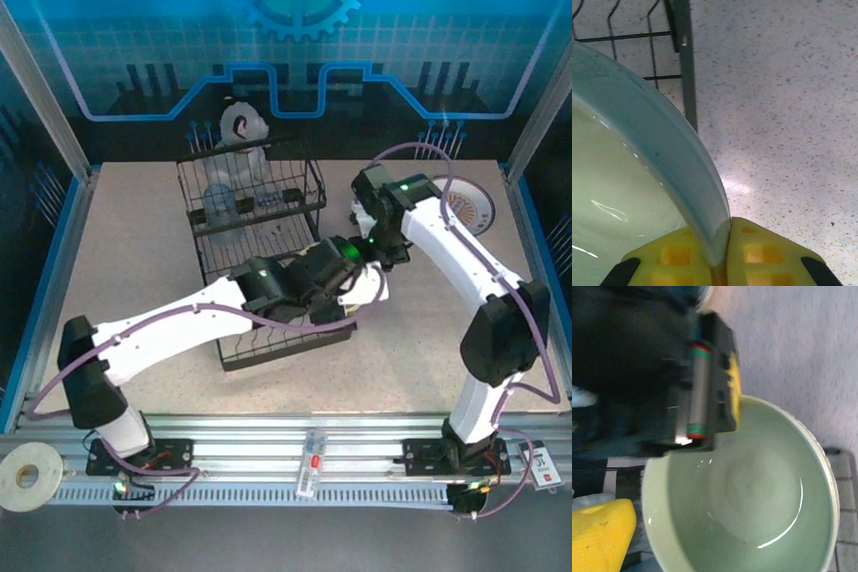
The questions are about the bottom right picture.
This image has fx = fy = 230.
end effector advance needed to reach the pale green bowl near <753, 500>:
92 millimetres
